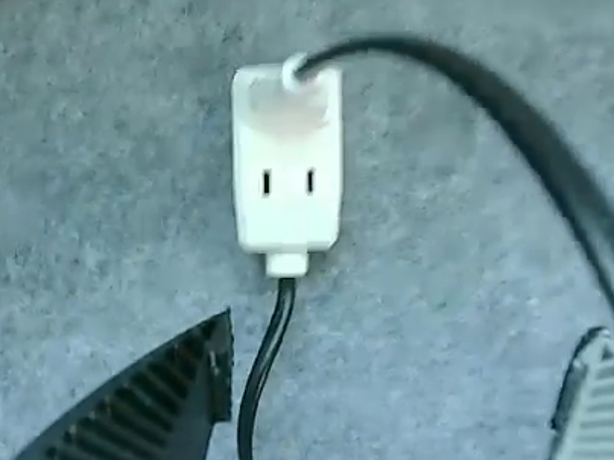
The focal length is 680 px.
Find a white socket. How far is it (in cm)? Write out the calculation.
Location: (288, 167)
Edges: (233, 166), (342, 166)
Apparent span = 342 - 233 = 109 px
True span ≈ 2.8 cm
Distance from the camera = focal length · true span / apparent span = 680 · 2.8 / 109 = 17.5 cm
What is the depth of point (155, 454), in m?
0.10
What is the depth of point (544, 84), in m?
0.18
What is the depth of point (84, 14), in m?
0.21
